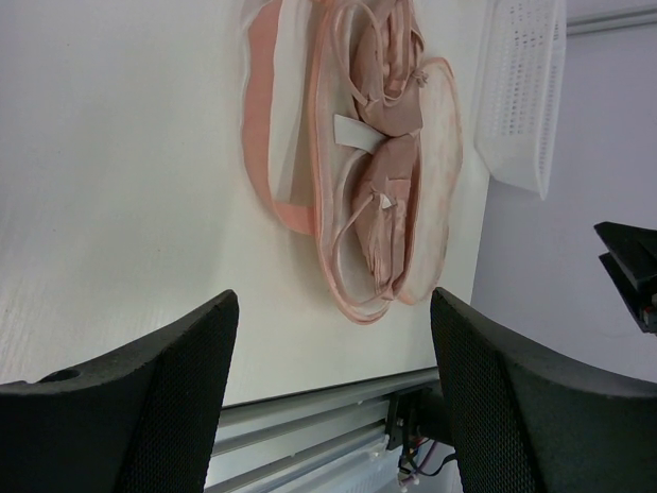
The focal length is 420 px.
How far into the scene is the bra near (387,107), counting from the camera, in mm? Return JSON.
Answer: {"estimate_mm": 353}
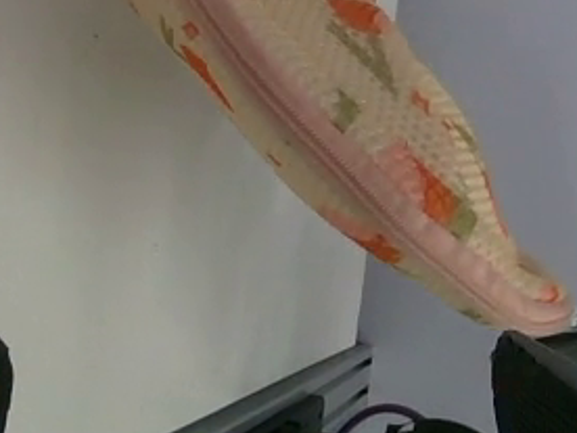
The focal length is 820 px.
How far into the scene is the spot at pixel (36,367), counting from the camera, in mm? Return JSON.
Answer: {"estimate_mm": 279}
